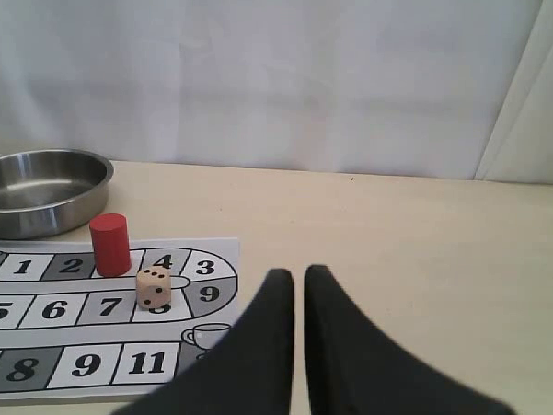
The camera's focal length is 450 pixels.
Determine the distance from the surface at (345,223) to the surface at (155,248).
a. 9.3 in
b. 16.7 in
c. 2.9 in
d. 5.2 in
a
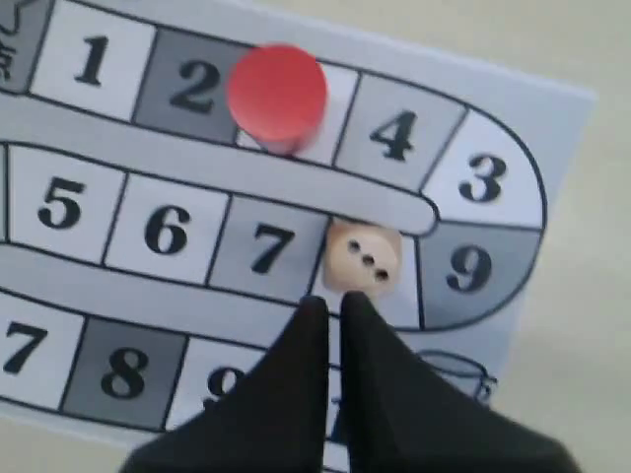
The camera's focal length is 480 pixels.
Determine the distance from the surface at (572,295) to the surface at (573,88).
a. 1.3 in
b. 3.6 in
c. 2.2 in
b
